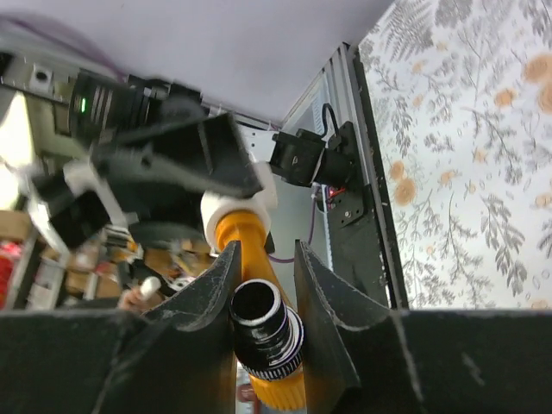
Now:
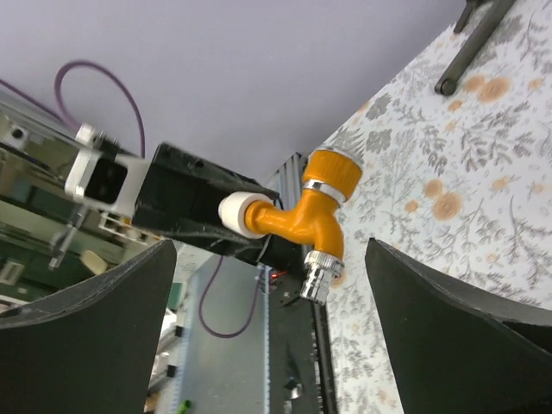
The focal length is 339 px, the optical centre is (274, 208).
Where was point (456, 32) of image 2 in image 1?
out of view
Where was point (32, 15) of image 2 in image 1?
out of view
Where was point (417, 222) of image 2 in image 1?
[512, 119]
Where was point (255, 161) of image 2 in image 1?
[296, 61]
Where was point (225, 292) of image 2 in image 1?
[282, 211]
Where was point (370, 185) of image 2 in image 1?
[443, 74]
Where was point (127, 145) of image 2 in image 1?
[152, 67]
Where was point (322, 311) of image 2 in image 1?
[389, 232]
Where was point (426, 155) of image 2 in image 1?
[529, 18]
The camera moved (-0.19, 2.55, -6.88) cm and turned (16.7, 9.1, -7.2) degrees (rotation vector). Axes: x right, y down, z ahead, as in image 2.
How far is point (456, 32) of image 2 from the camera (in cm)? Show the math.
Match in image 1: out of view, so can't triangulate
Estimated depth ≈ 57.9 cm
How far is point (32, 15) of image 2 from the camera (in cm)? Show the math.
Match in image 1: out of view, so can't triangulate
Estimated depth ≈ 64.0 cm
